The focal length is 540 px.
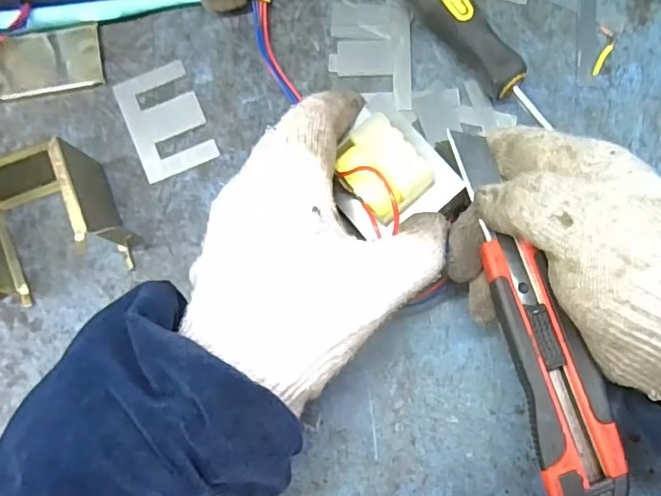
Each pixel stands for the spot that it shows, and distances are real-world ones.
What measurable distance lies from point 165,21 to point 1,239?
6.34 inches

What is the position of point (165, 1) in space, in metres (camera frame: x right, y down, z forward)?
(-0.094, -0.146, 0.368)

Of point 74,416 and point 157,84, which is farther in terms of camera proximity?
point 157,84

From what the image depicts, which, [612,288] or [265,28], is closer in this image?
[612,288]

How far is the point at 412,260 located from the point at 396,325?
75 mm

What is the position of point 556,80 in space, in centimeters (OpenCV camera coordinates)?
(13.7, -10.0, 31.8)

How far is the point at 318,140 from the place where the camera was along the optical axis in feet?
0.822

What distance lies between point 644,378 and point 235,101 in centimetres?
27.5

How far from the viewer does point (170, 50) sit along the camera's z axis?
0.367 m

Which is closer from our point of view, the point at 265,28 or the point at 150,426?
the point at 150,426

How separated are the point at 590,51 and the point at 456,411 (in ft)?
0.753

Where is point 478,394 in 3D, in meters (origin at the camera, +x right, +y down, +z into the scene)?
(0.083, 0.082, 0.288)

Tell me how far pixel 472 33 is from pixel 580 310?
17.5 cm

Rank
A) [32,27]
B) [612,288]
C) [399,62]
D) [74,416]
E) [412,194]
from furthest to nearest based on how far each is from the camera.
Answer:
1. [32,27]
2. [399,62]
3. [412,194]
4. [74,416]
5. [612,288]

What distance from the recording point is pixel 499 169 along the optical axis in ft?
0.869

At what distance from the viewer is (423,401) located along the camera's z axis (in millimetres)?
293

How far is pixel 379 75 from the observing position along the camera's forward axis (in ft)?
1.112

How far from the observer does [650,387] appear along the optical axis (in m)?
0.223

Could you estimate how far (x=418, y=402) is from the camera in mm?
293

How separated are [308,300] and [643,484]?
207 mm

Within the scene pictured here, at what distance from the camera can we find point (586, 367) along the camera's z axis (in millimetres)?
232

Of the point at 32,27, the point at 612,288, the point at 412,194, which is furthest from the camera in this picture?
the point at 32,27

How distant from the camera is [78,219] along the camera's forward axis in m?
0.306
